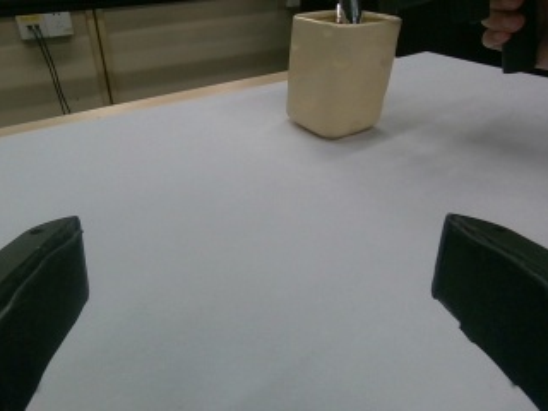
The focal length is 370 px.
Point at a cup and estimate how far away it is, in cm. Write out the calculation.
Position in the image: (341, 53)
Edges: (336, 137), (346, 24)
Size in pixels = √((346 - 336)² + (137 - 24)²) = 113 px
Physical size ≈ 10.2 cm
Distance = focal length · physical size / size in pixels = 370 · 10.2 / 113 = 33.4 cm
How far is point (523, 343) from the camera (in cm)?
7.2
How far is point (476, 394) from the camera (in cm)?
16.6
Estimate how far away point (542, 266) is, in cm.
7.0
